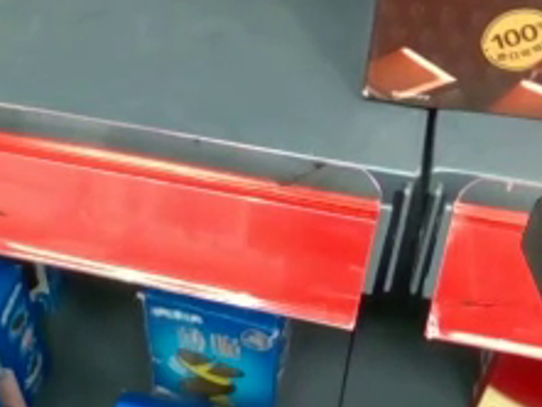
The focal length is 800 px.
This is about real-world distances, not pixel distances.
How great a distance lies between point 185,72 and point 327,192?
0.064 metres

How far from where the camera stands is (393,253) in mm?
242

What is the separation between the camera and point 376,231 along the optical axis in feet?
0.776

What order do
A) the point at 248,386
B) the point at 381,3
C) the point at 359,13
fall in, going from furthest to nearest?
1. the point at 248,386
2. the point at 359,13
3. the point at 381,3

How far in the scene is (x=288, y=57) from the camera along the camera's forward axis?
0.878 ft

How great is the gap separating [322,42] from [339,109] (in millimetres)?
32

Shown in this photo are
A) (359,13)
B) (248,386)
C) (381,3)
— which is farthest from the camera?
(248,386)

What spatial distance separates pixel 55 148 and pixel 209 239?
5.6cm

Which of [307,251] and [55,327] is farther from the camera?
[55,327]

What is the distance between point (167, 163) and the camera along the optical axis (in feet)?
0.796

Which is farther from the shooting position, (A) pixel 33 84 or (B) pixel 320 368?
(B) pixel 320 368

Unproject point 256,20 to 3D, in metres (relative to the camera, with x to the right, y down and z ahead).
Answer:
(-0.006, -0.063, 0.281)

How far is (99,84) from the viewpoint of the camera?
25.7 cm

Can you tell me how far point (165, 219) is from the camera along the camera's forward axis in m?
0.247

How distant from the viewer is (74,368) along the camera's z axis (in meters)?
0.610

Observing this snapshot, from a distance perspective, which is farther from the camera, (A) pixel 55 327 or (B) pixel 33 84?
(A) pixel 55 327

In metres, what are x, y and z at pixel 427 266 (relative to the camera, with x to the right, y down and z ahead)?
(0.045, 0.019, 0.242)

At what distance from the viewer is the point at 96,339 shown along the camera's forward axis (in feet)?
2.061

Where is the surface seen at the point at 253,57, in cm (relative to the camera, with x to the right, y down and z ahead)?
(-0.6, -4.8, 26.7)

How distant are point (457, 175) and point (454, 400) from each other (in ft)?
1.455

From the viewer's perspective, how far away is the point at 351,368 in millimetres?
651

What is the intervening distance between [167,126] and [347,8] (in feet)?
0.275

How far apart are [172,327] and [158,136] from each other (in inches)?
12.32
